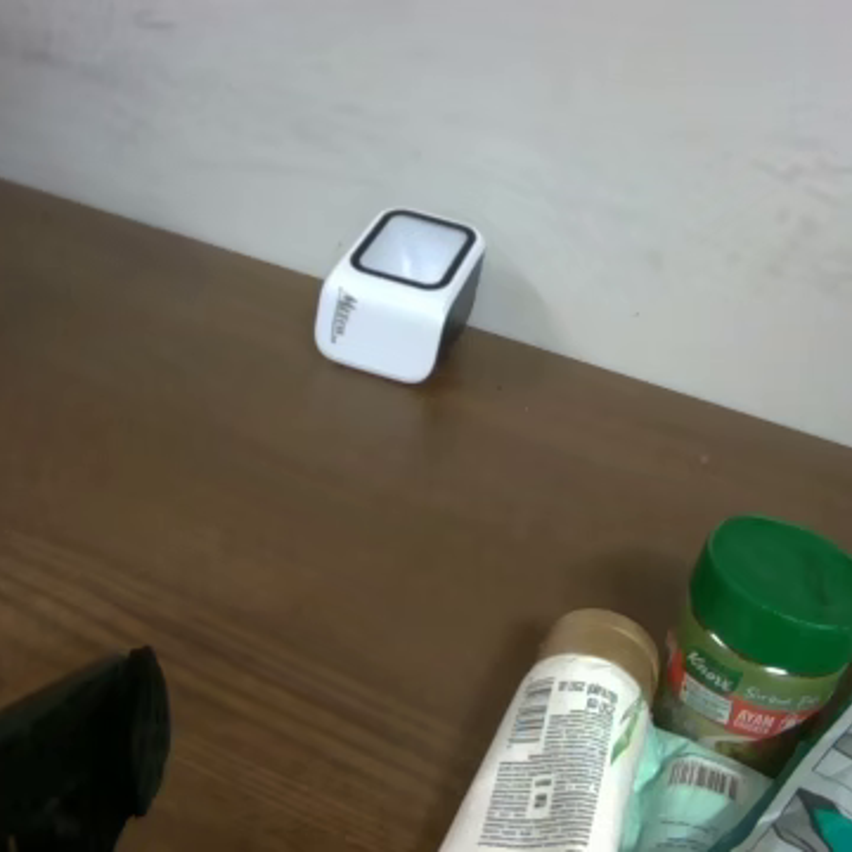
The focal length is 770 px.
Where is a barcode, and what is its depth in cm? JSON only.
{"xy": [696, 777], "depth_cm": 26.6}
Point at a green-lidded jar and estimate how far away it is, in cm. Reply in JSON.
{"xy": [772, 640], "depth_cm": 26.7}
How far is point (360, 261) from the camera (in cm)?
54.6
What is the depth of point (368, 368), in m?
0.541
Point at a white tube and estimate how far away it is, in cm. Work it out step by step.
Position in the image: (547, 758)
Endpoints: (502, 719), (635, 786)
Size in pixels = √((635 - 502)² + (786 - 719)²) = 149 px
Physical size ≈ 5.0 cm
Distance = focal length · physical size / size in pixels = 770 · 5.0 / 149 = 25.8 cm
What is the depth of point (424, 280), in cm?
54.3
